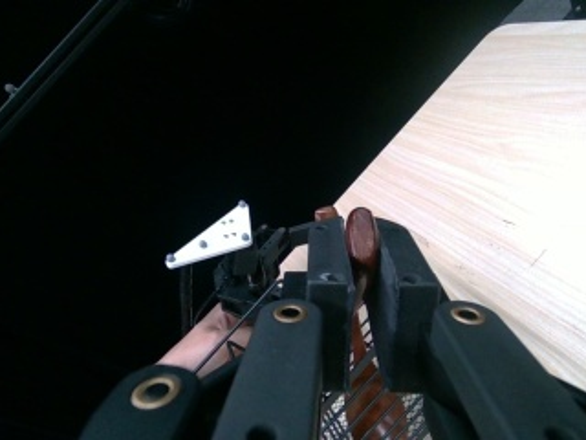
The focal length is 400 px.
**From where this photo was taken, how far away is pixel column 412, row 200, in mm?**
444

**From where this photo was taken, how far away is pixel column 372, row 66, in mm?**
1087

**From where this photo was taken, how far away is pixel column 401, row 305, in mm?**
77

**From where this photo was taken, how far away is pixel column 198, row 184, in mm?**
1070

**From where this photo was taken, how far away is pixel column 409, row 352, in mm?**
79

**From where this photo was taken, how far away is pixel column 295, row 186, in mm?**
1167

